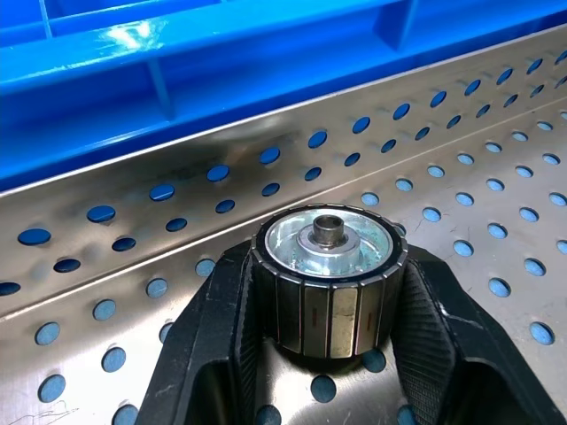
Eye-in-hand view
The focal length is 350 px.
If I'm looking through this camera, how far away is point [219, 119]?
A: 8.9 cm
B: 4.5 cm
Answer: A
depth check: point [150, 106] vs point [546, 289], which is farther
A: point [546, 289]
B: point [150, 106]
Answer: A
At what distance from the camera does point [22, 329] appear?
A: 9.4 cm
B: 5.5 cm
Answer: A
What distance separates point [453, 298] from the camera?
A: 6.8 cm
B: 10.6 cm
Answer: A
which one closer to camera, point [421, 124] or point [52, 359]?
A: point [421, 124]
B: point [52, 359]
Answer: B
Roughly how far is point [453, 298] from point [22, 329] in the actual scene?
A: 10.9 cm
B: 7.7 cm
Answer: A
